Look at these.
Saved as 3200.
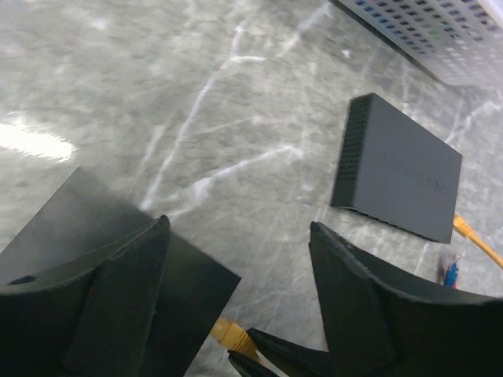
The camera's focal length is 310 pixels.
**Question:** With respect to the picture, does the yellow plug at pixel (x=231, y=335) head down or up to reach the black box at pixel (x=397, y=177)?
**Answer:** up

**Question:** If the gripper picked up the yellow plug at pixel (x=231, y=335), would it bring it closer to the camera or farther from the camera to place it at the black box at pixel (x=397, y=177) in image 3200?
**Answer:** farther

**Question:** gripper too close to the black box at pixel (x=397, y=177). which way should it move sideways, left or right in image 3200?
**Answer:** left

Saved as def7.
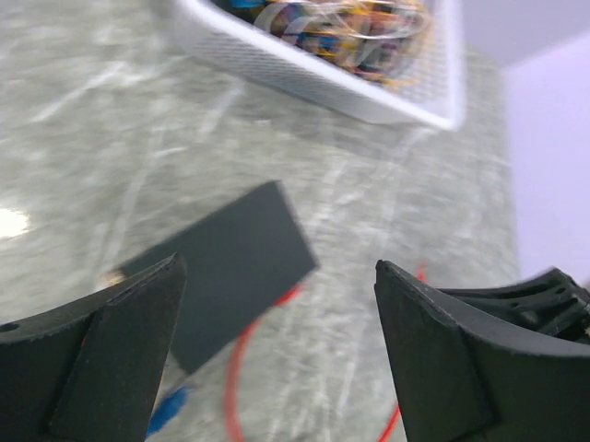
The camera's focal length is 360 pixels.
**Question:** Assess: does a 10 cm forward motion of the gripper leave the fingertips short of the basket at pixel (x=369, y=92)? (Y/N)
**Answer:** Y

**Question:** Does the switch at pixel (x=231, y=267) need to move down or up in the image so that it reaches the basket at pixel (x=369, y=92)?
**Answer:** up

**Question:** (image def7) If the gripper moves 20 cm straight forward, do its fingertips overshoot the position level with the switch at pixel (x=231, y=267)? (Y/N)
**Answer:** Y

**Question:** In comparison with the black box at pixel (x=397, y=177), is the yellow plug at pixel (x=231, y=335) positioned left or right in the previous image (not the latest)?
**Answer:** left

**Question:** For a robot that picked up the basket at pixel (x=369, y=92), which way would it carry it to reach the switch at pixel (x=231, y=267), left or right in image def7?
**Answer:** left

